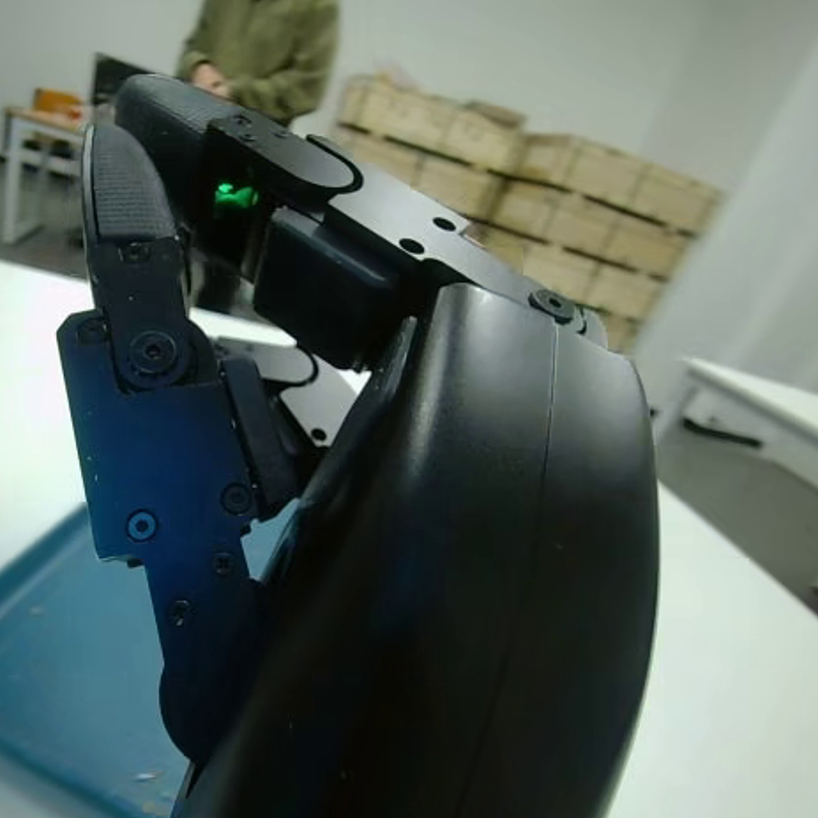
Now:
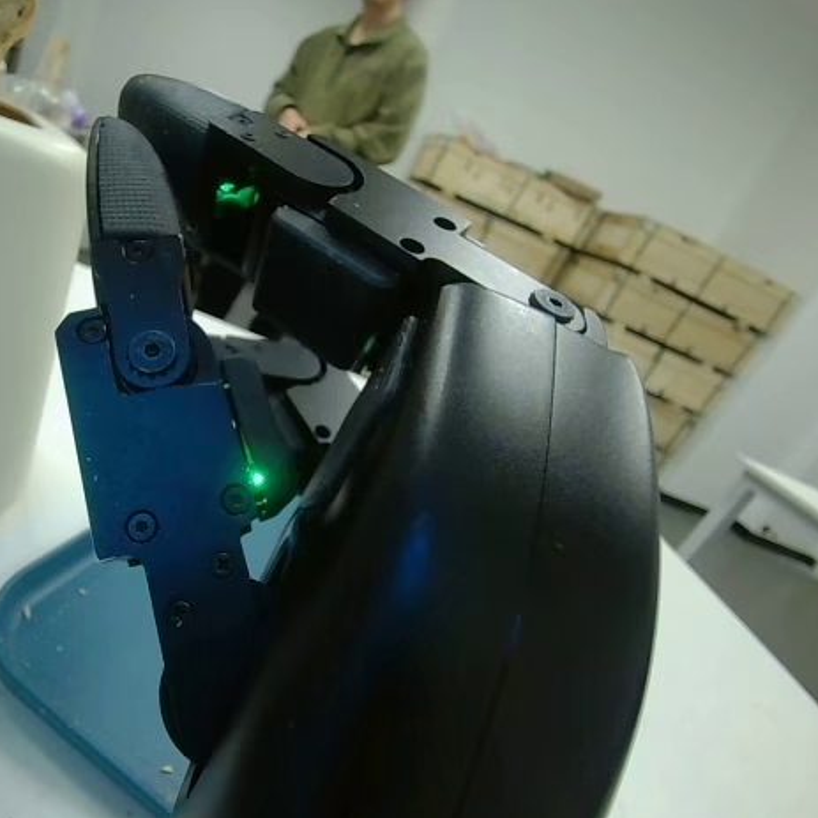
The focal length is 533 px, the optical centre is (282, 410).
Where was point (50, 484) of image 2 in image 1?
out of view
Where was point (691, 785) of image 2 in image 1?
[665, 686]
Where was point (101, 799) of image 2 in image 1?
out of view
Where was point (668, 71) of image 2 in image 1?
out of view
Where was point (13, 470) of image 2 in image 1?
out of view
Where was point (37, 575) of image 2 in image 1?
out of view
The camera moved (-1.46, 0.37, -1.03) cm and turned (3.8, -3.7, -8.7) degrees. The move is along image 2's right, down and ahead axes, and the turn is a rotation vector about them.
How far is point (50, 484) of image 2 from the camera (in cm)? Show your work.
Match in image 1: out of view, so can't triangulate
Depth ≈ 28.9 cm
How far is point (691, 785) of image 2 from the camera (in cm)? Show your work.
Match in image 1: (665, 686)
Lens distortion: too large to triangulate
Depth ≈ 27.8 cm
